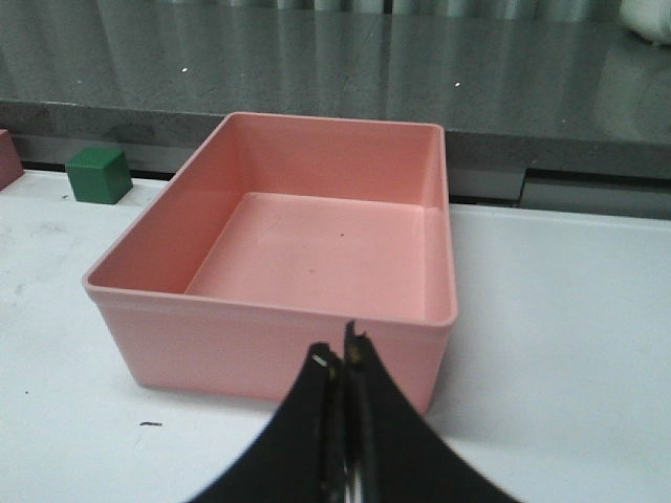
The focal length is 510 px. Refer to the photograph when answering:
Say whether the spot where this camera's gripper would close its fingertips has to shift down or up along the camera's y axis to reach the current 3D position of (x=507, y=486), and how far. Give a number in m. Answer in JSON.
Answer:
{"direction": "down", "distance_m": 0.124}

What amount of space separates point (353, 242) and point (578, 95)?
365mm

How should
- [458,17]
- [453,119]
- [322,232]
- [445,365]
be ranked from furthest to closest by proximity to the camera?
1. [458,17]
2. [453,119]
3. [322,232]
4. [445,365]

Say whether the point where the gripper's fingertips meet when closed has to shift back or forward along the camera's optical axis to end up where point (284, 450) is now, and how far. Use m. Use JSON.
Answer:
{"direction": "back", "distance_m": 0.043}

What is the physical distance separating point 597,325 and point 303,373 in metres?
0.43

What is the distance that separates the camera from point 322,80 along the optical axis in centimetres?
71.1

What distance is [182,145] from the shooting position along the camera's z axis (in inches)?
24.71

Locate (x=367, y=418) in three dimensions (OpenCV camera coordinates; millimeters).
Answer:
(6, 28, 81)

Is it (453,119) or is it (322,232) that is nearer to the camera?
(322,232)

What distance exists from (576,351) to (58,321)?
43.8 centimetres

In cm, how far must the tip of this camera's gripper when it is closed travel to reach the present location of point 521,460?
28.1

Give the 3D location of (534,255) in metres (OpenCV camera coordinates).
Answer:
(0.207, 0.016, 0.532)

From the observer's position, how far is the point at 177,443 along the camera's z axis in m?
0.35

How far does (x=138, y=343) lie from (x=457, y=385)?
0.23m

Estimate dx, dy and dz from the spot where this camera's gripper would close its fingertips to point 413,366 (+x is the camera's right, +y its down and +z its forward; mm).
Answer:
(49, 49, 211)

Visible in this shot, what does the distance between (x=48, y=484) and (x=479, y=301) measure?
0.36 metres

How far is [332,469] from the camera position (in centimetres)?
7.8

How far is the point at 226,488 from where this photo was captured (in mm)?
65

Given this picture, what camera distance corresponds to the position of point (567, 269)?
0.51m

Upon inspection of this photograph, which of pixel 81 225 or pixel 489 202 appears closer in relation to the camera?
pixel 81 225

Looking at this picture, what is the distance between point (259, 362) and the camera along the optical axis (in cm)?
34.9

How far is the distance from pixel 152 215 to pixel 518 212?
0.41 metres

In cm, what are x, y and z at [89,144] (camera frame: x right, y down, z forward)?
(-30.3, -11.9, 65.0)

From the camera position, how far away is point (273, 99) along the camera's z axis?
0.65 metres

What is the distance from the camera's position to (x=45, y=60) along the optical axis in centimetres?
76.7

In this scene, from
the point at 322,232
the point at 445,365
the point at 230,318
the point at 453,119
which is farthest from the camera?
the point at 453,119

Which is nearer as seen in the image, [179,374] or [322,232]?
[179,374]
